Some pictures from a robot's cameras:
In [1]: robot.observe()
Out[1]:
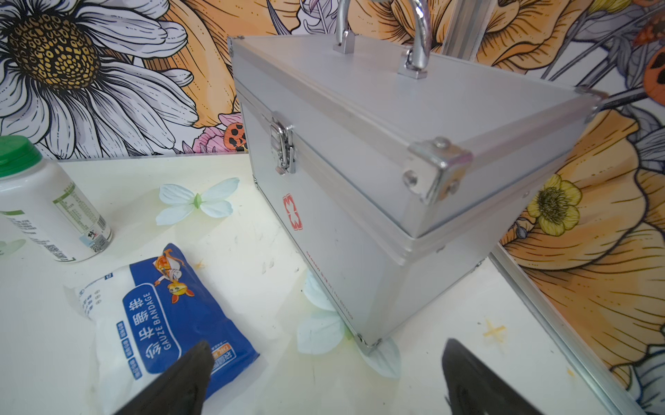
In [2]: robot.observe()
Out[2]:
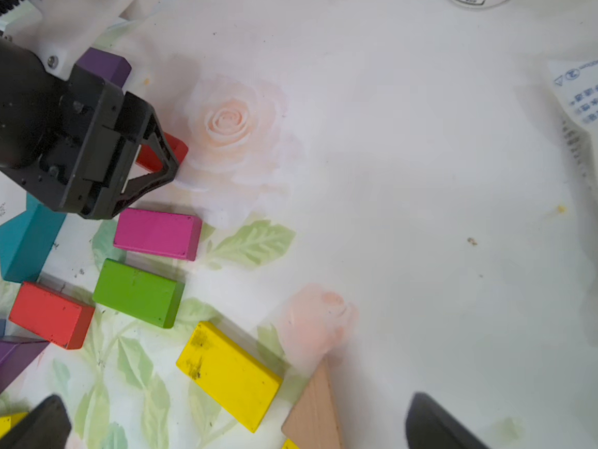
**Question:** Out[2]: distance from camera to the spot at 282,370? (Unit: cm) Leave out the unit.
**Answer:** 22

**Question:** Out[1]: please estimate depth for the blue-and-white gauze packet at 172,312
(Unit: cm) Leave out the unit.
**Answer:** 18

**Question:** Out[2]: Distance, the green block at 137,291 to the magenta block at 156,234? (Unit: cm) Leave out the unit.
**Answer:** 4

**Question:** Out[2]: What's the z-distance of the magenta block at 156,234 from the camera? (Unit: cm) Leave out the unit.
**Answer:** 23

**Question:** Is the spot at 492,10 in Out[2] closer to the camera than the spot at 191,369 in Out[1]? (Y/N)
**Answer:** N

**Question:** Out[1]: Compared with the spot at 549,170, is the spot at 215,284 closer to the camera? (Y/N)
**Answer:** N

